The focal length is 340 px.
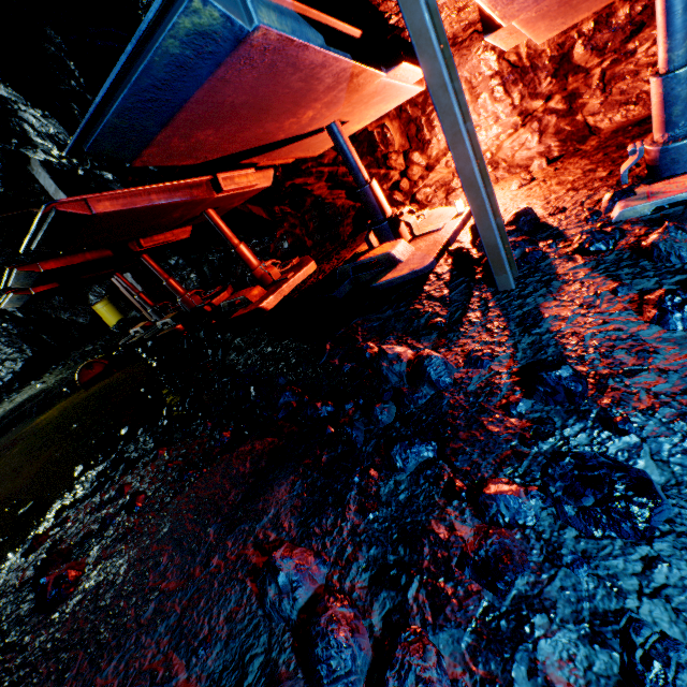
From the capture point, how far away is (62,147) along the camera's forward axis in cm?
395

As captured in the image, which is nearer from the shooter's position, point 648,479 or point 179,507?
point 648,479

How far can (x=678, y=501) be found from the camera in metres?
1.16

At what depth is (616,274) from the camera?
6.75 ft

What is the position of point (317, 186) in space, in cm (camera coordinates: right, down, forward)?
(-53, -316, 689)

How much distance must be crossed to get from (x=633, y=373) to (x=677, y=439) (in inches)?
13.9

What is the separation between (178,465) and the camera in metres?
2.87

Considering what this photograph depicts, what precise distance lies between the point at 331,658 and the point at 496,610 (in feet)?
1.87

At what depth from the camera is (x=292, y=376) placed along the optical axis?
324cm

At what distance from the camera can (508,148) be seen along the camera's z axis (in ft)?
16.0

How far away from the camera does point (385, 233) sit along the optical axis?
4.17 metres

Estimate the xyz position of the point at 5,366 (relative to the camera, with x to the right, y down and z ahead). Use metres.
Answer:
(-11.01, 0.75, 11.20)

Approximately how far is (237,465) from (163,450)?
4.26 feet

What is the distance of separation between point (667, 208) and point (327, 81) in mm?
2562

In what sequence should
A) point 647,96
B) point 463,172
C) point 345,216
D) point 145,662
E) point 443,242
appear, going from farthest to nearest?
point 345,216 > point 647,96 > point 443,242 > point 463,172 > point 145,662

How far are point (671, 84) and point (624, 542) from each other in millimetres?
2986

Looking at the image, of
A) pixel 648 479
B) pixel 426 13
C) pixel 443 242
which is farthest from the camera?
pixel 443 242

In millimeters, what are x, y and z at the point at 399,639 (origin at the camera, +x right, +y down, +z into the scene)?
(189, 993, 1153)

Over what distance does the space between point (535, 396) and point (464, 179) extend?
1.35 m

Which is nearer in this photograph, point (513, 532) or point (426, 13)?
point (513, 532)

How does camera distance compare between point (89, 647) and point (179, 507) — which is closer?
point (89, 647)

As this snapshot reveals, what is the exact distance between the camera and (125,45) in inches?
121

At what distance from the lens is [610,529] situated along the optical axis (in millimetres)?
1162
